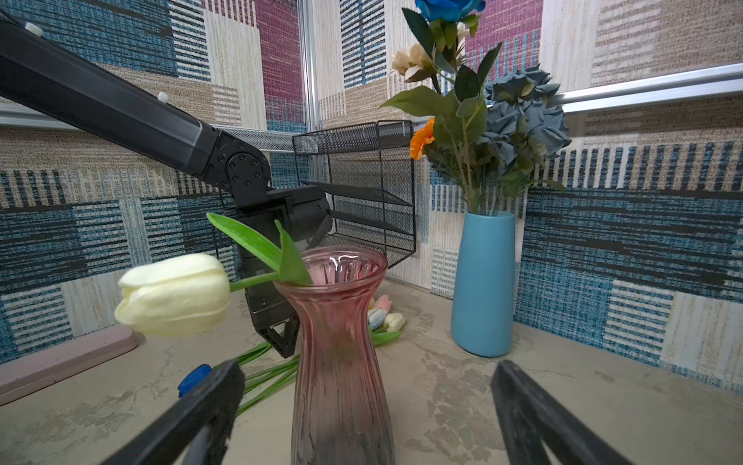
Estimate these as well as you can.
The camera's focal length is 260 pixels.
Farther one, the pink vase at (341,428) or the cream tulip at (176,291)?
Answer: the pink vase
From the image, estimate how long the blue vase at (483,285) really is.
Answer: 8.3 in
